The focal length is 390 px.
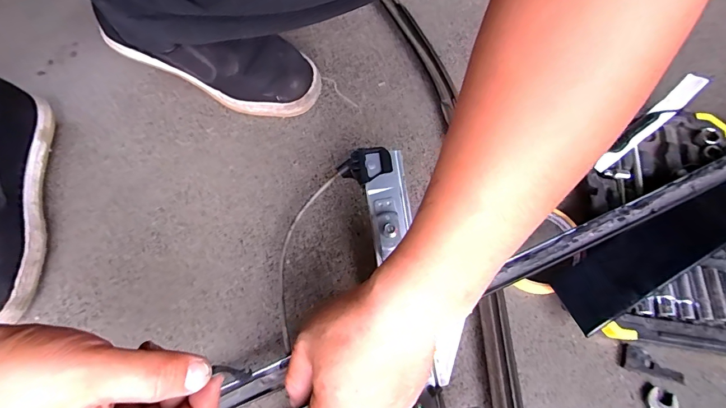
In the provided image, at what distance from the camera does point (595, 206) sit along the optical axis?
40.0cm

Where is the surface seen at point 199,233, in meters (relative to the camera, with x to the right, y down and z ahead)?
(-0.180, 0.033, 0.424)

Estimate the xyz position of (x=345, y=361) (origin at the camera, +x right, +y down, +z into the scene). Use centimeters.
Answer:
(-1.0, 9.3, 22.7)

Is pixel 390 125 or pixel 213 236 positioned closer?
pixel 213 236

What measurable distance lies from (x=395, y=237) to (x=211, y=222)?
21.4cm

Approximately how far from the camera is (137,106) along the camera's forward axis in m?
0.499

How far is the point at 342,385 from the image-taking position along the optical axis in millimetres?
227

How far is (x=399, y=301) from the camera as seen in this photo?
21.7cm

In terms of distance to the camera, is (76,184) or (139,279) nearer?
(139,279)

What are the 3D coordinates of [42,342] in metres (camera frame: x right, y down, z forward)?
(-0.168, 0.073, 0.202)

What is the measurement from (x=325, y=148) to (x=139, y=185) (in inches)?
8.73

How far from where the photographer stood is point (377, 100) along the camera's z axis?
1.610ft

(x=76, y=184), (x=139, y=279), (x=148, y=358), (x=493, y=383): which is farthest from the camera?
(x=76, y=184)

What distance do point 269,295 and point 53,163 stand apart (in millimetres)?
316

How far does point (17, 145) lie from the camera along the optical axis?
420 mm

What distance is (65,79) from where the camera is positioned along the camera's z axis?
52.7cm

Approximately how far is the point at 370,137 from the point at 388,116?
0.039 meters

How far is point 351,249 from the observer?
41.3 centimetres

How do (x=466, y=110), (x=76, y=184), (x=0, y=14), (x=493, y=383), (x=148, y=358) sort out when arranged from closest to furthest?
1. (x=466, y=110)
2. (x=148, y=358)
3. (x=493, y=383)
4. (x=76, y=184)
5. (x=0, y=14)

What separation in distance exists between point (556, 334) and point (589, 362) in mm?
36

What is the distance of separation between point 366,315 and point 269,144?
30.0 cm

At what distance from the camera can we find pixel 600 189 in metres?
0.405

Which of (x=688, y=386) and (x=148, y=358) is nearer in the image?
(x=148, y=358)
